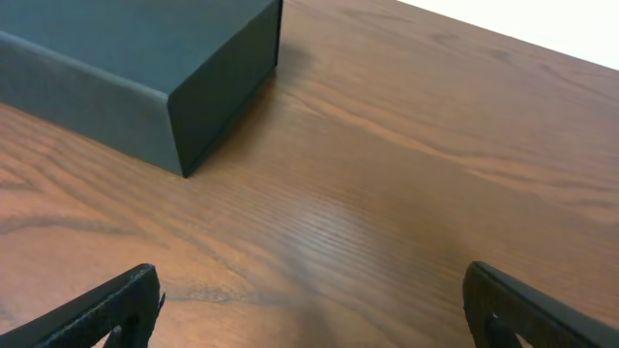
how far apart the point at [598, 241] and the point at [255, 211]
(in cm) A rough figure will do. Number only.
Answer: 30
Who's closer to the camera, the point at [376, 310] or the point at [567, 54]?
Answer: point at [376, 310]
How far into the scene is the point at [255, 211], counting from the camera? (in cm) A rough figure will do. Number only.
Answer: 24
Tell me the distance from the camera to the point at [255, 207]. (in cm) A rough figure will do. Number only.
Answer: 24
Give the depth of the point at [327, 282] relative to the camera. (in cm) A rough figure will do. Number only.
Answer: 22
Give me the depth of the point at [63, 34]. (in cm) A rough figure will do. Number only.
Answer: 20
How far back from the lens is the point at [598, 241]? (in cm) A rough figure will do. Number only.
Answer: 28
